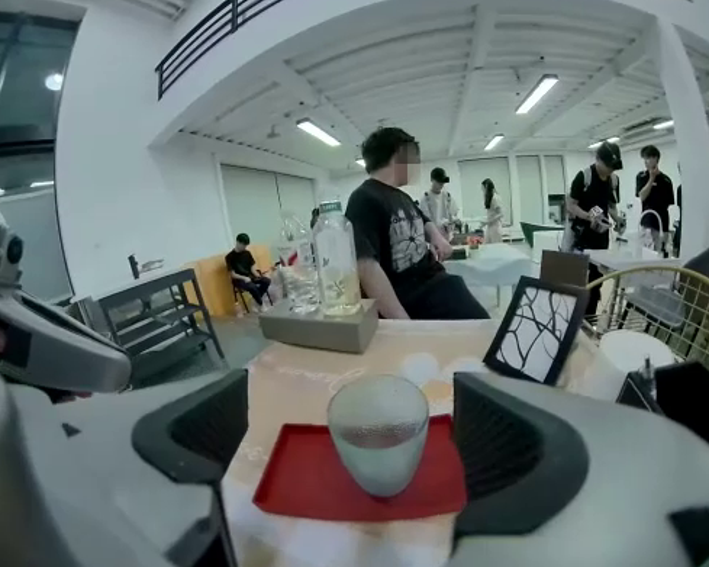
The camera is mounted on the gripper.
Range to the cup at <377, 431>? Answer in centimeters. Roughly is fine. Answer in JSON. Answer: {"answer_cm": 14}
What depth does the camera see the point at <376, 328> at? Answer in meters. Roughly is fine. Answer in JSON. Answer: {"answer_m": 0.46}
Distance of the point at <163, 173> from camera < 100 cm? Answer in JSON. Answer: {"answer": false}
